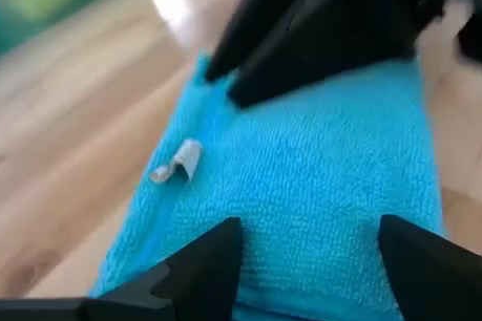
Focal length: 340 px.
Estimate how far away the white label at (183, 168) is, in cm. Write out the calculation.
Real size ≈ 1.1 cm
Opposite edges: (172, 158), (192, 177)
Size in the image = √((192 − 172)² + (177 − 158)²) = 28 px
Depth = focal length × real size ÷ size in the image = 340 × 1.1 ÷ 28 = 13.4 cm
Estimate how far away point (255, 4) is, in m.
0.16
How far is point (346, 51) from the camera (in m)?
0.14
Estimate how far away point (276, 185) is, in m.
0.12
